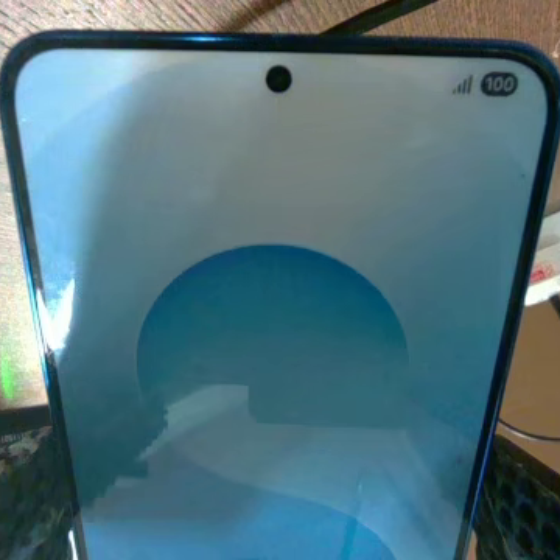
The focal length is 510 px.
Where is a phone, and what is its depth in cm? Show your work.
Position in the image: (274, 313)
Endpoints: (30, 293), (522, 300)
Span in the image = sqrt((522 - 30)^2 + (300 - 293)^2) = 492 px
Actual span: about 7.5 cm
Depth = focal length * actual span / span in the image = 510 * 7.5 / 492 = 7.8 cm
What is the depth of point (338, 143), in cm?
6.9
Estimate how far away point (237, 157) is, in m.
0.070
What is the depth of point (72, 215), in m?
0.072
